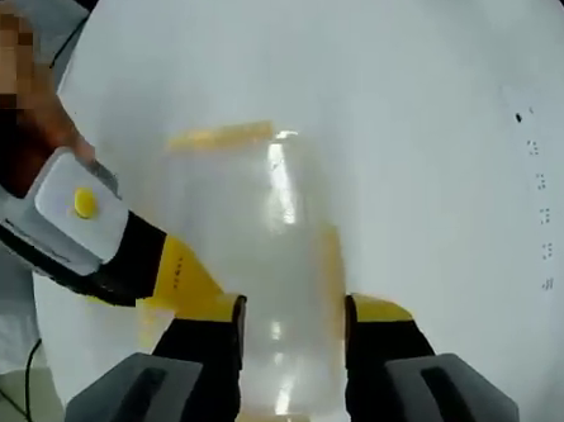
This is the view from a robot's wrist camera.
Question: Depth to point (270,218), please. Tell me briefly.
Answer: Point (270,218) sits about 21.0 cm away.

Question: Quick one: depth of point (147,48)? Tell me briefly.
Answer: Depth: 23.2 cm.

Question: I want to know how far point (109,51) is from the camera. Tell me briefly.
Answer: Estimated at 23.4 cm.

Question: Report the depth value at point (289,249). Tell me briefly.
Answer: The depth is 20.7 cm.

